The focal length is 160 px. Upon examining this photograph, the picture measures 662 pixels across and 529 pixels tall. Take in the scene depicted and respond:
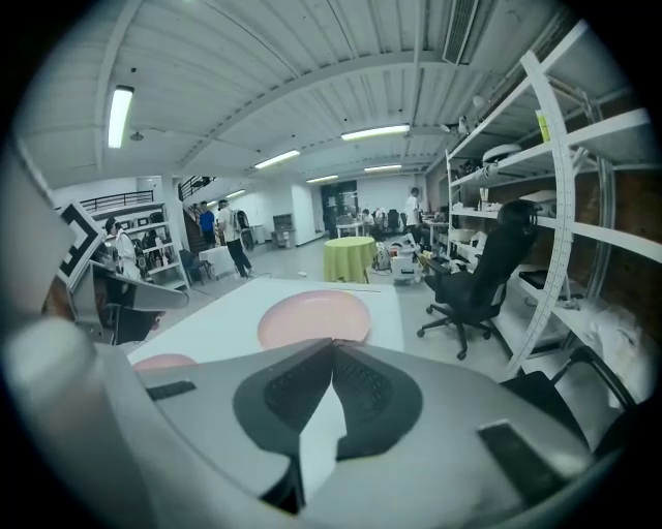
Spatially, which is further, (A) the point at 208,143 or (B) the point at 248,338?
(A) the point at 208,143

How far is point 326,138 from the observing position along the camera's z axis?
3.16m

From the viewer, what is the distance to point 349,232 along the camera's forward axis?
5.01 m

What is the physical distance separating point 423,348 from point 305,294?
3.956ft

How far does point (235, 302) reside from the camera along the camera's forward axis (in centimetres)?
48.9

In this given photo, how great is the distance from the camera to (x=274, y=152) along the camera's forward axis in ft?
11.54

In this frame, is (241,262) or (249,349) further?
(241,262)

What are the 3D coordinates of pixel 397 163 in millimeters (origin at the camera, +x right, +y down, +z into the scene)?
(2177, -3151, 4376)

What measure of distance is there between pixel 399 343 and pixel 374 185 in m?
5.54

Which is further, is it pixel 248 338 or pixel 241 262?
pixel 241 262

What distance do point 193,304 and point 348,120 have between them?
4.34 meters

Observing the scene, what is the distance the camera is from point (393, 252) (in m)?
2.43

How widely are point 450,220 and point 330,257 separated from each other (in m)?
2.05

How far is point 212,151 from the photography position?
2.54m

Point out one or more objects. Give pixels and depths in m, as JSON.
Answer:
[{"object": "pink plate", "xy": [312, 317], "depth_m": 0.381}]

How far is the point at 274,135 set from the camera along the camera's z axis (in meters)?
2.70

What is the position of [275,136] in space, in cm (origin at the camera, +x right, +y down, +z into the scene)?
(-119.4, -267.9, 275.2)

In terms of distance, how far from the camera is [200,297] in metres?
2.30
